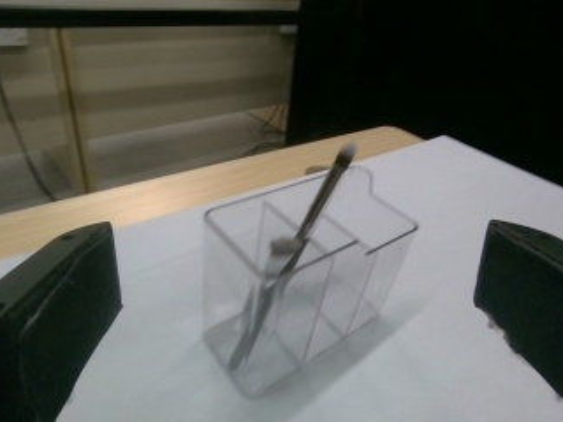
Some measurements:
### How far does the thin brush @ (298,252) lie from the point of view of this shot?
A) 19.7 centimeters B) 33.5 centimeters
A) 19.7 centimeters

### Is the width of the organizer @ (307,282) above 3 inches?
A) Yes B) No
A) Yes

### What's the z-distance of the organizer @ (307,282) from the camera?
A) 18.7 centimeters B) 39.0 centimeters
A) 18.7 centimeters

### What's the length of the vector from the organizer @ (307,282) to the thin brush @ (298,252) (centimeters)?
1.7 centimeters.

